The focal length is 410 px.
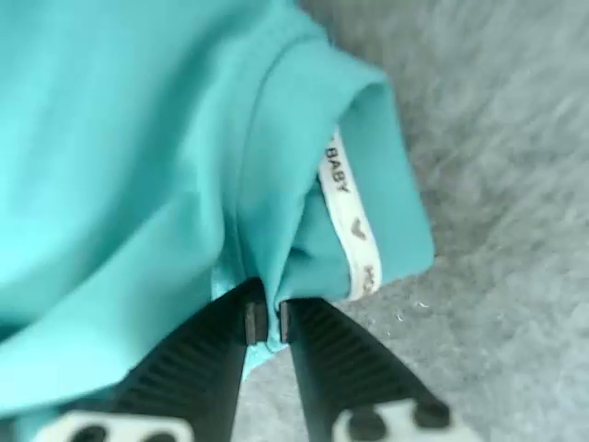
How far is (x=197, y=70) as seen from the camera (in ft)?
0.371

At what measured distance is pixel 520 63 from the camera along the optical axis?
12.4 cm

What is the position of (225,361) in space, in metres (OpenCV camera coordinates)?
(-0.016, 0.032, 0.096)

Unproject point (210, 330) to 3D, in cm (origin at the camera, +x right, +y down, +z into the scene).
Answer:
(-2.1, 2.7, 10.6)

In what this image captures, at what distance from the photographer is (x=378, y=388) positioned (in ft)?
0.281

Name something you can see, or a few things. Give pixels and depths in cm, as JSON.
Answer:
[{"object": "teal shirt", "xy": [139, 166], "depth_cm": 12.5}]

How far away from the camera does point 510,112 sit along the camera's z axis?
133 millimetres

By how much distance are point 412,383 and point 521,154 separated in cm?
9.5

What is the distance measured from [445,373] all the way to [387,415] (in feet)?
0.456

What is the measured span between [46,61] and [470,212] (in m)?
0.141

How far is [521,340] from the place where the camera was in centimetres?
19.0

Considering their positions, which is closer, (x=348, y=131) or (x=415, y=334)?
(x=348, y=131)

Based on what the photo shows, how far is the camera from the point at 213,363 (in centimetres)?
9.5

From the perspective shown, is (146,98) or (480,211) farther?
(480,211)

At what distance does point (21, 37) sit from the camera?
104 millimetres

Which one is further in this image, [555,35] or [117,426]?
[555,35]

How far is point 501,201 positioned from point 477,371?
93 millimetres

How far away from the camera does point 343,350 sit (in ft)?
0.324
